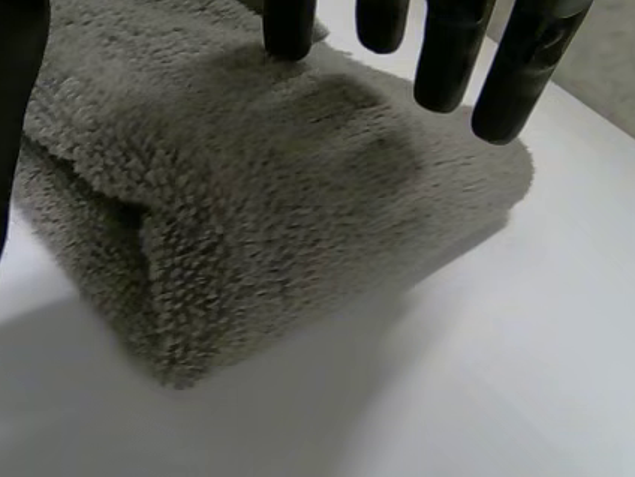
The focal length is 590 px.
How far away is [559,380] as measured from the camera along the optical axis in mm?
303

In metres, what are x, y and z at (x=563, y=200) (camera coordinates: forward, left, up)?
(0.441, -0.176, 0.027)

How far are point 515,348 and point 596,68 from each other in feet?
1.508

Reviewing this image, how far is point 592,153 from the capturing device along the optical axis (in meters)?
0.540

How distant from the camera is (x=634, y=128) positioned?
0.644 meters

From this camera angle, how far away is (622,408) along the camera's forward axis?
30.9 centimetres

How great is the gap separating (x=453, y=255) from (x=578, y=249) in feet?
0.381

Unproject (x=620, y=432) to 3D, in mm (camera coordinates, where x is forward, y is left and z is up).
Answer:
(296, -148, -95)

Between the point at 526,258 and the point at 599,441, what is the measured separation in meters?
0.114

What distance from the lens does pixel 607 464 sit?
0.910 ft

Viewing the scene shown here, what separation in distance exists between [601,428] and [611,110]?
18.02 inches

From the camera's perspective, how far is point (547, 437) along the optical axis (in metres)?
0.272

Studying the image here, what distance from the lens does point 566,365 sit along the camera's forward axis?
313 mm

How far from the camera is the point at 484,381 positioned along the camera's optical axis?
0.278 m

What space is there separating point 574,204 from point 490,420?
234 millimetres

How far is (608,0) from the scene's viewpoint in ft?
2.063

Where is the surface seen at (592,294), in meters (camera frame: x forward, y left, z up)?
(0.369, -0.165, -0.034)
